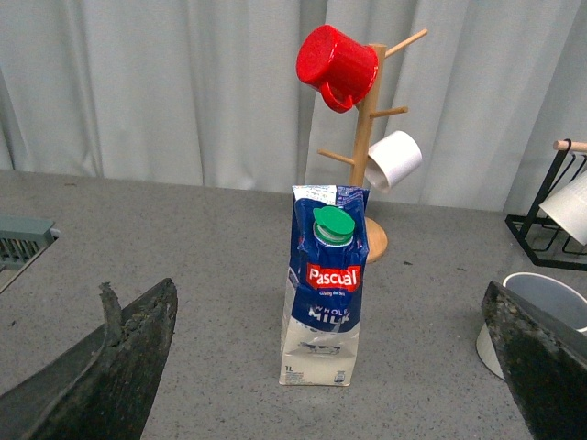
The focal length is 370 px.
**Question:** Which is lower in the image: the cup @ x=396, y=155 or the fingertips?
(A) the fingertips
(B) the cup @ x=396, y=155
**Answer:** (A)

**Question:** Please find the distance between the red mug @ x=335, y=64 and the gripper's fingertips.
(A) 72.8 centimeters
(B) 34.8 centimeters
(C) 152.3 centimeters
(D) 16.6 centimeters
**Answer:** (B)

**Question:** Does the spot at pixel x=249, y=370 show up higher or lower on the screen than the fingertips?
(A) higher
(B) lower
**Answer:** (B)

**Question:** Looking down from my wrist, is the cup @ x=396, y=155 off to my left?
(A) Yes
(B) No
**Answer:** (B)

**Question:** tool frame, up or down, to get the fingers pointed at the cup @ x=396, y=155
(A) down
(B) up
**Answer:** (A)

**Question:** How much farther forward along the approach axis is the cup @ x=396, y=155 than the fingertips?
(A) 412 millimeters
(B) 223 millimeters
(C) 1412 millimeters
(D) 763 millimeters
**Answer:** (A)

